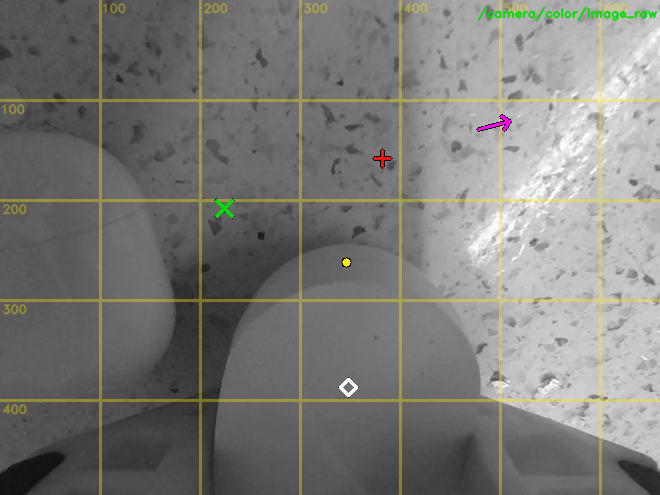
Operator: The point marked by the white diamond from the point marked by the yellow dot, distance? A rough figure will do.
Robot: 0.02 metres
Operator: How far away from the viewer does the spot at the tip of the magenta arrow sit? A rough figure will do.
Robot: 0.08 metres
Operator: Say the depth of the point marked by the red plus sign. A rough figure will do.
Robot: 0.08 metres
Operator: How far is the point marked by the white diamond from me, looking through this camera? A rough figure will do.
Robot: 0.06 metres
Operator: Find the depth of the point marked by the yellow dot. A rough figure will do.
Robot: 0.07 metres
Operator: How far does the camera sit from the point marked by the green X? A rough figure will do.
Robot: 0.08 metres
